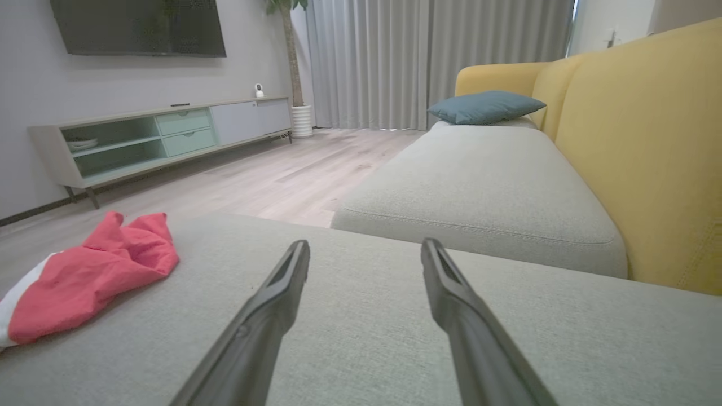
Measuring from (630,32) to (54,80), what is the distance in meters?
3.174

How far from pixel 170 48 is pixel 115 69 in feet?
1.417

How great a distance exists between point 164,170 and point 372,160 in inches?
69.53

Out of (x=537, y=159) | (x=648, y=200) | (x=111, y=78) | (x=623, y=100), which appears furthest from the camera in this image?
(x=111, y=78)

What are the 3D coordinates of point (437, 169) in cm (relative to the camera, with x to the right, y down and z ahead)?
(19.0, -14.1, 69.6)

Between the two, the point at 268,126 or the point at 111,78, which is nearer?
the point at 111,78

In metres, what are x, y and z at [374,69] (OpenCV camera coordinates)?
(0.168, -1.976, 3.481)

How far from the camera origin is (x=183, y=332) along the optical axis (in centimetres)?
25.1

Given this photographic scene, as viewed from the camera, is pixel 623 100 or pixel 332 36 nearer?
pixel 623 100

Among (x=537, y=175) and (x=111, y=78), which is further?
(x=111, y=78)

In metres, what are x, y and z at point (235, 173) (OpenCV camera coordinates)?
(-0.976, -0.407, 2.150)

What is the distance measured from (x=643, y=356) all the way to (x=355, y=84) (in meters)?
4.002

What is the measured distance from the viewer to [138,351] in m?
0.236

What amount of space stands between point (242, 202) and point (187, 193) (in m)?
0.500

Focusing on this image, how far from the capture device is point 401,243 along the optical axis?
393 mm

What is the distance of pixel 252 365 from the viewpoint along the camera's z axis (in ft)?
0.209

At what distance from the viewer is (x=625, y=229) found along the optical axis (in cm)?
49.0

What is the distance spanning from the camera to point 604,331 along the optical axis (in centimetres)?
22.4

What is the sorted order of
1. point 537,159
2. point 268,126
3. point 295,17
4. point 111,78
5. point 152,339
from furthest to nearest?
point 295,17
point 268,126
point 111,78
point 537,159
point 152,339

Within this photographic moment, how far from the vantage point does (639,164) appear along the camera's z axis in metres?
0.487

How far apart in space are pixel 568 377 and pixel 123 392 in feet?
1.071

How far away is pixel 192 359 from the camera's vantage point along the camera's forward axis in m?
0.224

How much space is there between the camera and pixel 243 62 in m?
2.786
